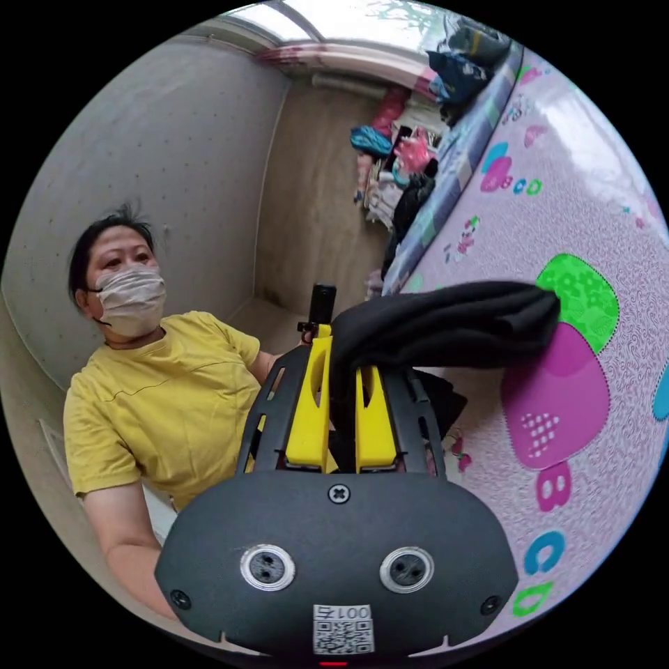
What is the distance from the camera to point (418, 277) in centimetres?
68.0

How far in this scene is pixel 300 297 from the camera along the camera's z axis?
3819 mm

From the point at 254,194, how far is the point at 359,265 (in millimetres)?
2193

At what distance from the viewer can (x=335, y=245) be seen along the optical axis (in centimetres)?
298.2

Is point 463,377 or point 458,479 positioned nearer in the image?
point 458,479

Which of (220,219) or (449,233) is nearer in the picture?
(449,233)

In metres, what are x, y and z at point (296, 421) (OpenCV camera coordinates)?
(-0.016, 0.030, 0.071)

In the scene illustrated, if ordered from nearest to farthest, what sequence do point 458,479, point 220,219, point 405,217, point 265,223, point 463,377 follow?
point 458,479, point 463,377, point 405,217, point 220,219, point 265,223

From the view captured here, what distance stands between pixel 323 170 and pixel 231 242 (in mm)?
1851

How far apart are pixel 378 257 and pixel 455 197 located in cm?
245.2

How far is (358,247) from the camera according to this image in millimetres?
2874

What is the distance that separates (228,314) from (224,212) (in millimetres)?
1969

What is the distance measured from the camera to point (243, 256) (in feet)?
10.501

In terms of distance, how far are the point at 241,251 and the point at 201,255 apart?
0.902 meters

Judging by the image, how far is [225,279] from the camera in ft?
9.985

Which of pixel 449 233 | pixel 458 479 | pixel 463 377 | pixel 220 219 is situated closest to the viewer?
pixel 458 479

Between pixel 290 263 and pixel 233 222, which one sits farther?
pixel 290 263

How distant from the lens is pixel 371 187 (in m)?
1.625

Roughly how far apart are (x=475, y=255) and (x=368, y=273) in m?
2.876

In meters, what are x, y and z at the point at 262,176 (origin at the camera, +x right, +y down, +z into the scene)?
(-1.269, -2.786, 2.487)

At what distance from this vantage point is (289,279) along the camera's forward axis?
11.987 ft

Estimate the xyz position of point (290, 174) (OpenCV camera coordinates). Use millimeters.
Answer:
(-756, -2673, 2426)

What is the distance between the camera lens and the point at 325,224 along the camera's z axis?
2817 millimetres
